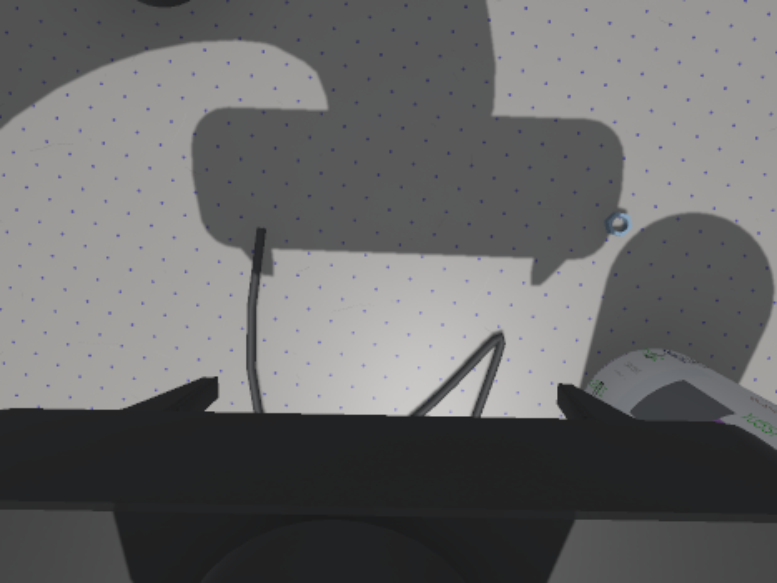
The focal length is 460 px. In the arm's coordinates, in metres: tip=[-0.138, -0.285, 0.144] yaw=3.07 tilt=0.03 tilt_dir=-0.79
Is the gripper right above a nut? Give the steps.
Nut: at (624, 219)
Where the gripper would land: (402, 338)
Gap right in the image ≈ 0.096 m
Gap up in the image ≈ 0.057 m
Image right, in the arm's axes = (cos(yaw), sin(yaw)) = (cos(3.07), sin(3.07)) = (-0.997, 0.072)
Image up, in the arm's axes = (-sin(yaw), cos(yaw)) = (-0.072, -0.997)
Move = gap right × image right + gap up × image up = 0.096 × (-0.997, 0.072) + 0.057 × (-0.072, -0.997) = (-0.100, -0.050) m
New position = tip + move = (-0.138, -0.285) + (-0.100, -0.050) = (-0.238, -0.335) m
Distance to move = √((-0.100)² + (-0.050)²) = 0.112 m
Lined up (within 0.02 m)? 0.112 ≥ 0.02, so no
